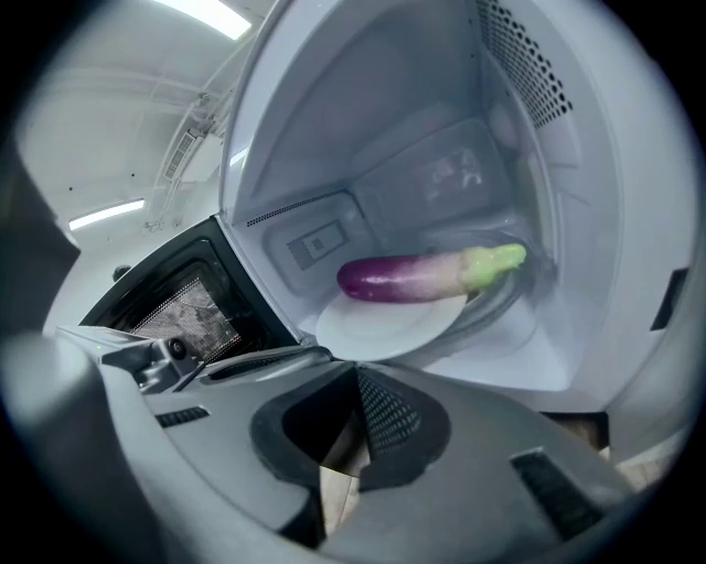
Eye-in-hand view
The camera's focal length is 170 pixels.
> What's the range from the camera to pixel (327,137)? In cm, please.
12 cm
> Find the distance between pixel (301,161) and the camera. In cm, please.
14 cm
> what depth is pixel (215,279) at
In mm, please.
182 mm
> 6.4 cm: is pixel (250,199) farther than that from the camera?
yes
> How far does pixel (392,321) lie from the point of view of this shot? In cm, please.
13 cm
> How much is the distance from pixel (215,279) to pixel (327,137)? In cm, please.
21 cm
